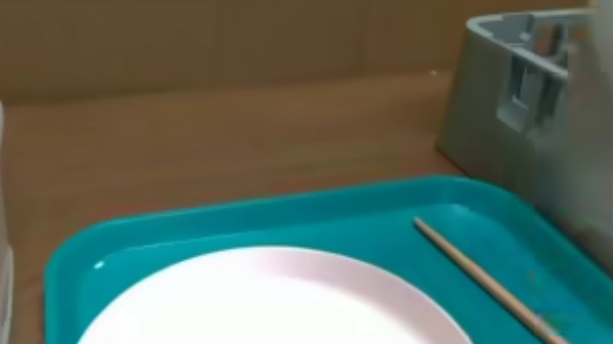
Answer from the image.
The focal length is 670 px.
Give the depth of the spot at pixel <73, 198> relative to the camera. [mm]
452 mm
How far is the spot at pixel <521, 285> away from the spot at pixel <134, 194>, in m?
0.259 m
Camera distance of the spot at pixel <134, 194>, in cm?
46.2 cm
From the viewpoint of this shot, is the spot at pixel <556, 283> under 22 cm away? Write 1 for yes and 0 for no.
0
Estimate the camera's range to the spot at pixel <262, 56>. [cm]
63.0 cm
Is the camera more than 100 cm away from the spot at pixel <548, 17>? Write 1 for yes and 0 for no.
0
